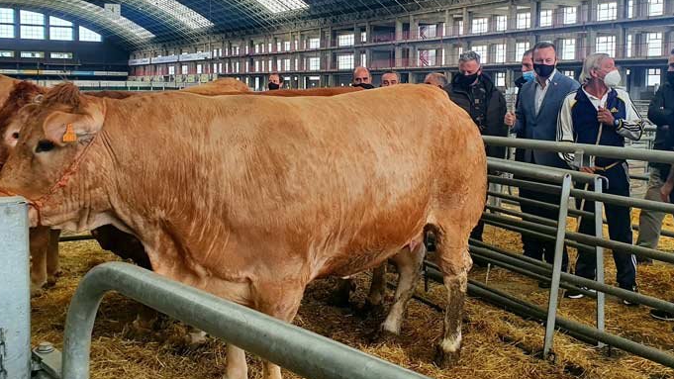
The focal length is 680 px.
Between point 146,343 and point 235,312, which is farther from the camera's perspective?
point 146,343

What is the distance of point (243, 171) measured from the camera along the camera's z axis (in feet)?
10.7

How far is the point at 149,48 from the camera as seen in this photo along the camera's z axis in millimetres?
75977

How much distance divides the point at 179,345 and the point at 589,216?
280cm

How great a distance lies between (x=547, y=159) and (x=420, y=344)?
2696 millimetres

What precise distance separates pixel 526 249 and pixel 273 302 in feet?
12.4

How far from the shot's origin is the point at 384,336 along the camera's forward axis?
464 centimetres

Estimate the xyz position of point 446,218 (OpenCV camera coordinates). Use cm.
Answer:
(71, 19, 438)

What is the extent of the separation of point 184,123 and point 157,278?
6.92ft

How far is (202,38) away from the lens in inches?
2606

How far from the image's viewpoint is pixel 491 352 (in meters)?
4.43

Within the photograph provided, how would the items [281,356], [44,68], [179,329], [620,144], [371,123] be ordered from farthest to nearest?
[44,68] > [620,144] > [179,329] > [371,123] > [281,356]

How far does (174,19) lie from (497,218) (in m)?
63.8

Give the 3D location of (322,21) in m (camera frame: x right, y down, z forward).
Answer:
(-1.07, -12.29, 49.75)

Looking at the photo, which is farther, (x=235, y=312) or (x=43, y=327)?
(x=43, y=327)

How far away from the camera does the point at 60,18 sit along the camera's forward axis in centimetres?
7272

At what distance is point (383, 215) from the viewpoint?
150 inches

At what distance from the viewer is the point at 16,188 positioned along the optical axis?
117 inches

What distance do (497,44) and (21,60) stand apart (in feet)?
167

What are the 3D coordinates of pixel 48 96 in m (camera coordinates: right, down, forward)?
(-1.26, -0.41, 3.07)

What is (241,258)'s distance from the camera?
3.26 meters

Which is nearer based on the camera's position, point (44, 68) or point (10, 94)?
point (10, 94)

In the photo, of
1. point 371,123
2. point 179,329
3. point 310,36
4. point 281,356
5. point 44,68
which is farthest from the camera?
point 44,68
